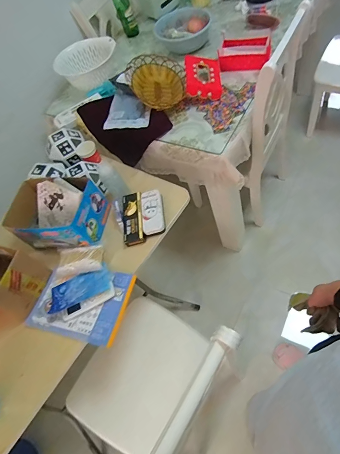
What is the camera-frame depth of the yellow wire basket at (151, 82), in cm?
124.1
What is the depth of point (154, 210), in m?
0.979
